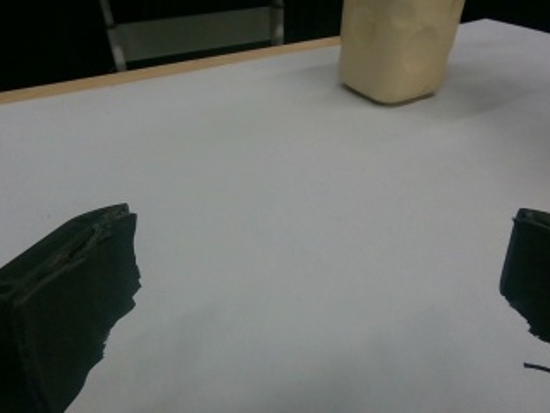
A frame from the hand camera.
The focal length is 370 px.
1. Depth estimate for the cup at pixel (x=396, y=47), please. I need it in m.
0.307 metres.
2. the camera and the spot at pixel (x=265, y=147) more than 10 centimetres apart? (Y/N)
Y.
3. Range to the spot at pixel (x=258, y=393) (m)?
0.144 metres.
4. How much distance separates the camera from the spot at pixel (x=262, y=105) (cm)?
34.8 centimetres.
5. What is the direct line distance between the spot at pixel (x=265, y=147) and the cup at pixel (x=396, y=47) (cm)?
13.9 centimetres.
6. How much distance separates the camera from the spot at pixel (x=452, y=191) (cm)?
24.2 centimetres.
